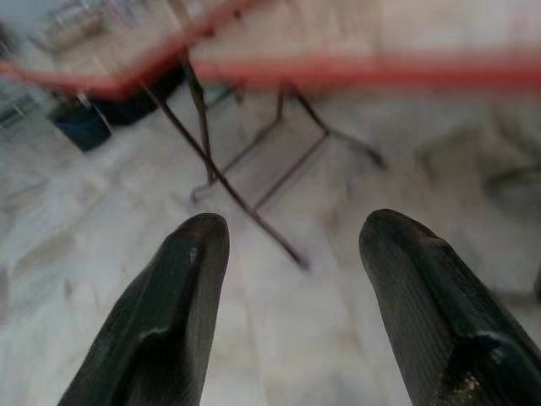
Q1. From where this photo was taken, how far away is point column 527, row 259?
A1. 86.7 centimeters.

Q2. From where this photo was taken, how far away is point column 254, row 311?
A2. 101.7 centimeters.

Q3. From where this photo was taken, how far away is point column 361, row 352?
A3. 84.8 centimeters.

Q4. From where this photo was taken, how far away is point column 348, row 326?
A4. 89.8 centimeters.

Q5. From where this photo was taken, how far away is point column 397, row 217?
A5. 9.2 centimeters.

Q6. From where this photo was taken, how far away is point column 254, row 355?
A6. 92.2 centimeters.

